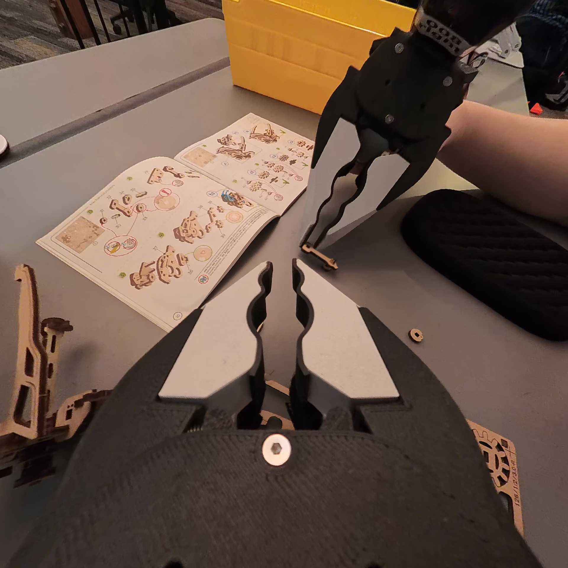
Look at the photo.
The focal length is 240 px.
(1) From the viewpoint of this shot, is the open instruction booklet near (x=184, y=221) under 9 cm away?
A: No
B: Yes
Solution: A
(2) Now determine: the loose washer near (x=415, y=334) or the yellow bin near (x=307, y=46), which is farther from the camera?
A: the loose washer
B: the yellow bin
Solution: B
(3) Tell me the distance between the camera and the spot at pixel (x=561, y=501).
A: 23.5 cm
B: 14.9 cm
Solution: B
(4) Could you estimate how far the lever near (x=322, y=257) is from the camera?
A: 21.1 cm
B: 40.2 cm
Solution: A
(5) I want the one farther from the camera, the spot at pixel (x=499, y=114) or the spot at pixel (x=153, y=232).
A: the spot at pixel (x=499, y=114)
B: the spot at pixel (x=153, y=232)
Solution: A
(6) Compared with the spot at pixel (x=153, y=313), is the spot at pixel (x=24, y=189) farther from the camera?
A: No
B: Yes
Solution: B
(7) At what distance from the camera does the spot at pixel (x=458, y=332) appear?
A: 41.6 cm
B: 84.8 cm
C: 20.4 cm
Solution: C
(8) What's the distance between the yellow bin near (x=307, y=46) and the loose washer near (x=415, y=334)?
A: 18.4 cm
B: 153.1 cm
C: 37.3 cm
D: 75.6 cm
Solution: C
